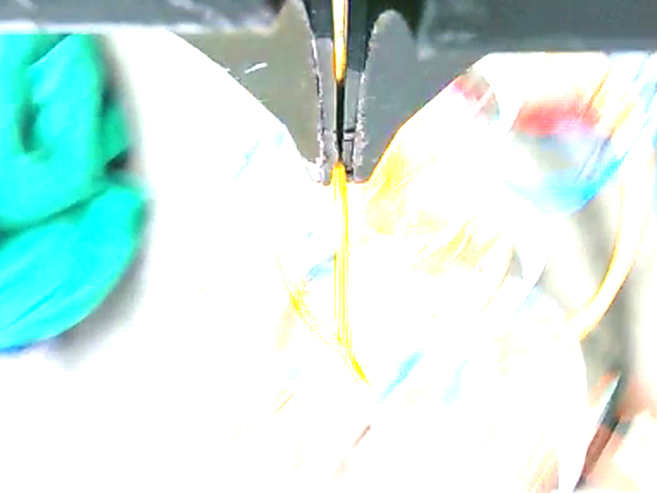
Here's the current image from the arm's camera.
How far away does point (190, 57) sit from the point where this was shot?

0.542 meters

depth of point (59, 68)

0.571 meters

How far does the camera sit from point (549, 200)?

0.345 meters

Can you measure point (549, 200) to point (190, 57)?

0.324 meters

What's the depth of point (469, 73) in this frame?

0.370 meters

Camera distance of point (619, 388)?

0.328 meters

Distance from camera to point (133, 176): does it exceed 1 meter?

nope

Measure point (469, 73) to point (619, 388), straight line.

0.183 meters

